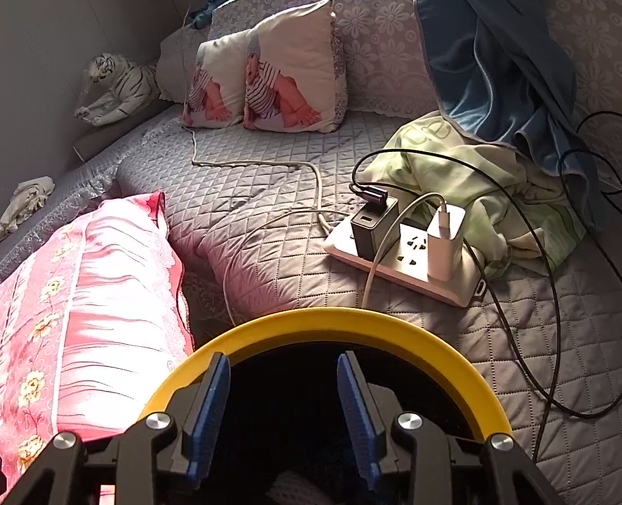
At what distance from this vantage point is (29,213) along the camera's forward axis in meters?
1.31

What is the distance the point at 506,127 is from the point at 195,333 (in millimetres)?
627

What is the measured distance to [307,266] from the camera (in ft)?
1.40

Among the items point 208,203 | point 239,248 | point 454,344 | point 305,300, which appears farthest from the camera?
point 208,203

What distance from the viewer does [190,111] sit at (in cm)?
113.0

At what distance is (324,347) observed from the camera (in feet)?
0.79

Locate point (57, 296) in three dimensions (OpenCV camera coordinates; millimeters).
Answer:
(-330, 52, 323)

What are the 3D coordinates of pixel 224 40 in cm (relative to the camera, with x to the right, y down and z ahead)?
(-30.5, -81.3, 99.5)

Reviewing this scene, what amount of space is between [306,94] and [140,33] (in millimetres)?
1941

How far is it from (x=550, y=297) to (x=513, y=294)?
0.171ft

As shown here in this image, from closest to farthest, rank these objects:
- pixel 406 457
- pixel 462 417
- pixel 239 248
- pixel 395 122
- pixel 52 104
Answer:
pixel 406 457 < pixel 462 417 < pixel 239 248 < pixel 395 122 < pixel 52 104

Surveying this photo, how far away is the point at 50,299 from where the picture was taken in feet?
1.05

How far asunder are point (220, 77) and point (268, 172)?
0.60 m

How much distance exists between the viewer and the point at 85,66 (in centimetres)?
154.6

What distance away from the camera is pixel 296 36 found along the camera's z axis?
28.06 inches

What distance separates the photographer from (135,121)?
1.73 meters

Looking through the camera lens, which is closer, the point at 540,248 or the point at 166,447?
the point at 166,447

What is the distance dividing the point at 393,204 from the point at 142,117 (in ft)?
6.58

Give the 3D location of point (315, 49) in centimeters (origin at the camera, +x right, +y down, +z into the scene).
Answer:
(2.1, -52.4, 71.2)

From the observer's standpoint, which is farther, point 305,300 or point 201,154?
point 201,154

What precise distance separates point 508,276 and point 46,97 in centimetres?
254.0

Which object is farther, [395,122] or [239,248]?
[395,122]

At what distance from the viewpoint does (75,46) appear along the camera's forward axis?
1.42 meters
